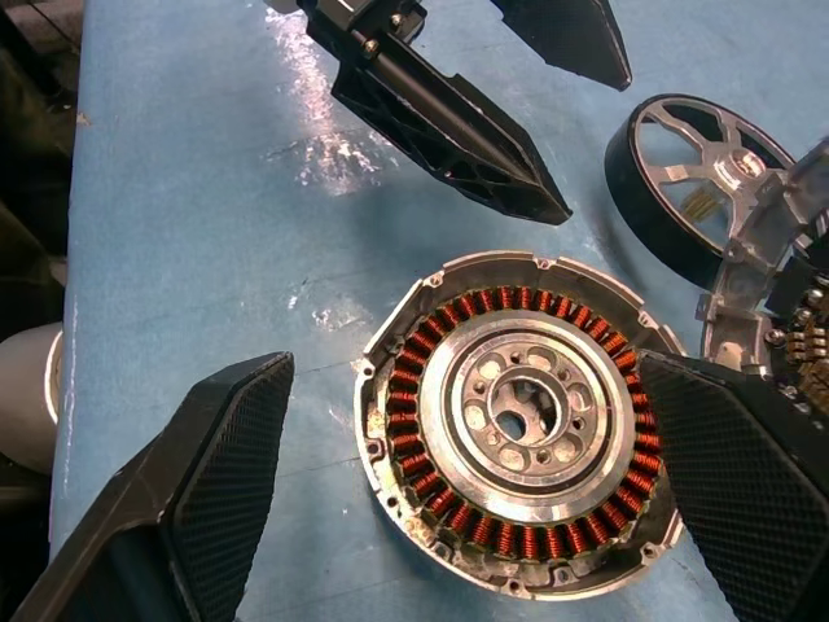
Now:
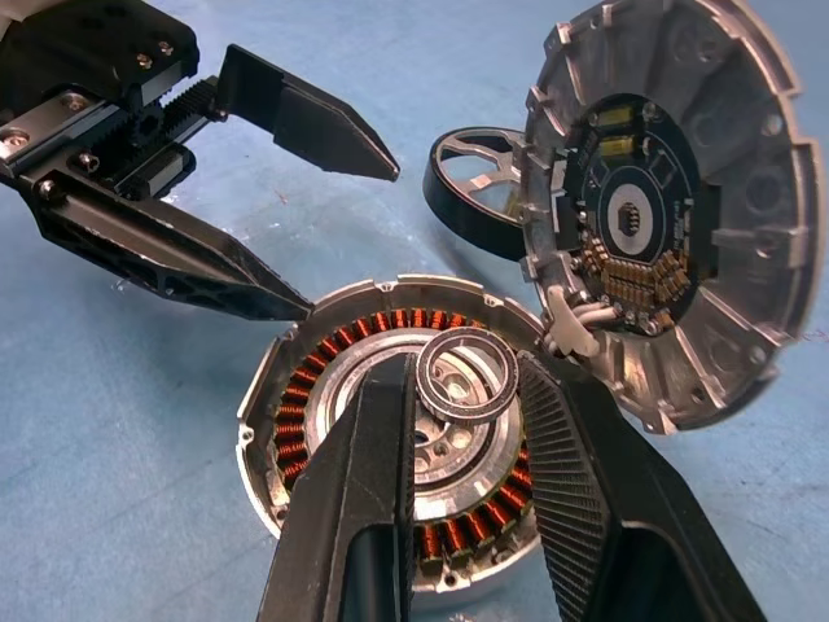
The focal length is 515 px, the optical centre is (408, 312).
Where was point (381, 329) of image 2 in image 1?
[522, 306]
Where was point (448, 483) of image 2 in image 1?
[540, 493]
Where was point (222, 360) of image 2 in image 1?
[349, 272]
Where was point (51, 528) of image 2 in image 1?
[171, 378]
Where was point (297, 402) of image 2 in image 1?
[420, 352]
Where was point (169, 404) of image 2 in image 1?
[291, 299]
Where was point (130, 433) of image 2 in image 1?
[252, 315]
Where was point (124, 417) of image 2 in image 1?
[250, 298]
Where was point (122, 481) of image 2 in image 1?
[237, 358]
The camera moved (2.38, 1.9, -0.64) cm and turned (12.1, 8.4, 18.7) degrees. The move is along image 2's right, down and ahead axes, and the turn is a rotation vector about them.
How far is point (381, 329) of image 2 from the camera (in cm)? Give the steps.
Match in image 1: (522, 306)
Lens distortion: small
Without the rotation = (522, 306) rotated by (-12.1, -8.4, -18.7) degrees = (457, 389)
Shift in x = 457 − 381 = 76 px
Pixels from centre = 457 − 408 = 49 px
Depth = (focal length × move right − pixels from centre × move ahead) / shift = (515 × 2.38 − 49 × (-0.64)) / 76 = (1225.7 − (-31.36)) / 76 = 1257.06 / 76 = 16.5 cm
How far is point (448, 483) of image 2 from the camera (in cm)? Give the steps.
Match in image 1: (540, 493)
Lens distortion: small
Without the rotation = (540, 493) rotated by (-12.1, -8.4, -18.7) degrees = (543, 571)
Shift in x = 543 − 448 = 95 px
Pixels from centre = 543 − 408 = 135 px
Depth = (focal length × move right − pixels from centre × move ahead) / shift = (515 × 2.38 − 135 × (-0.64)) / 95 = (1225.7 − (-86.4)) / 95 = 1312.1 / 95 = 13.8 cm
